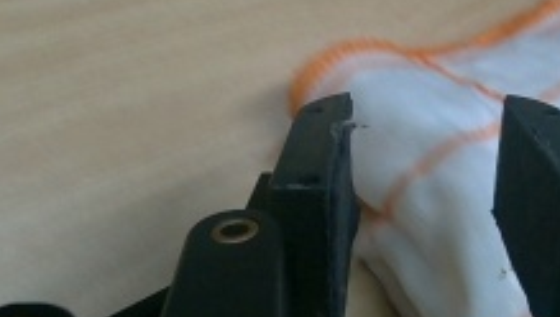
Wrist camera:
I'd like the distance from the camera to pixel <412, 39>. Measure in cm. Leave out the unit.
19.6
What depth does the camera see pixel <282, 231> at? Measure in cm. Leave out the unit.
7.5
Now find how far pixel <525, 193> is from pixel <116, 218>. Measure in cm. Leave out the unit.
10.5
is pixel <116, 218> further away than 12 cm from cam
yep
